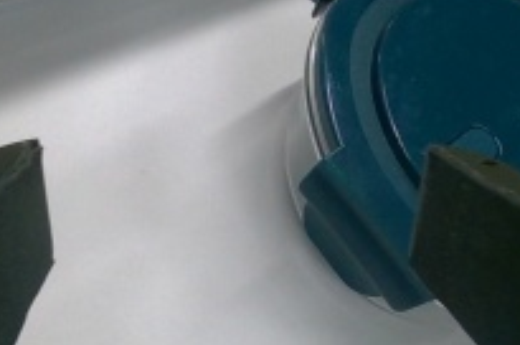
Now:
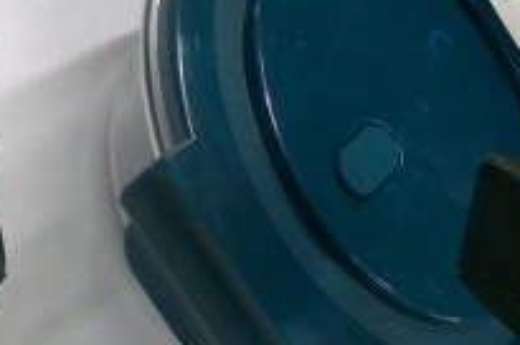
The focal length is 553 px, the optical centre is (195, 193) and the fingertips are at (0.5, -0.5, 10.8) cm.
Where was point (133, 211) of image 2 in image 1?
[307, 195]
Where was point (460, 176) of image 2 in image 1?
out of view
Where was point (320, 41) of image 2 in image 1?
[434, 74]
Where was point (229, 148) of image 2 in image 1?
[366, 150]
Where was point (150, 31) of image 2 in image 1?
[309, 78]
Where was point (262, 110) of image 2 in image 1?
[387, 125]
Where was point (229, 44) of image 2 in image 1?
[361, 84]
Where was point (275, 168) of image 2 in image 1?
[398, 160]
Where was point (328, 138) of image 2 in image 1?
[437, 139]
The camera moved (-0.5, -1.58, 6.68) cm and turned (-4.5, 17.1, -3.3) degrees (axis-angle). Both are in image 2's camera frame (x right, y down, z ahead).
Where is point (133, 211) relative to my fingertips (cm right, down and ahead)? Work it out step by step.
In image 1: (307, 195)
Lens distortion: small
Without the rotation = (307, 195) rotated by (4.5, -17.1, 3.3) degrees = (141, 153)
Parallax in y = 153 - 211 = -58 px
Pixels from centre = 153 - 193 = -40 px
Depth = (focal length · move down - pixels from centre · move ahead) / parallax = (553 · (-1.58) - (-40) · 6.68) / (-58) = (-873.74 - (-267.2)) / (-58) = -606.54 / (-58) = 10.5 cm
Right of the camera = (x - centre x) · depth / focal length = (133 - 195) · 10.5 / 553 = -1.2 cm
Down from the camera = (y - centre y) · depth / focal length = (211 - 193) · 10.5 / 553 = 0.3 cm
Offset = (right, down, depth) - fingertips = (-1.2, 0.3, 10.5) - (0.5, -0.5, 10.8) = (-1.7, 0.8, -0.3) cm
Between the fingers? yes
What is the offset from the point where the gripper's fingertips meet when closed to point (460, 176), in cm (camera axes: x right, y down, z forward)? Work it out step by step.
In image 1: out of view, so can't triangulate
Depth by eye ≈ 14.0 cm
Right of the camera = (x - centre x) · depth / focal length = (460 - 195) · 14.0 / 553 = 6.7 cm
Down from the camera = (y - centre y) · depth / focal length = (176 - 193) · 14.0 / 553 = -0.4 cm
Offset = (right, down, depth) - fingertips = (6.7, -0.4, 14.0) - (0.5, -0.5, 10.8) = (6.2, 0.1, 3.2) cm
Between the fingers? no
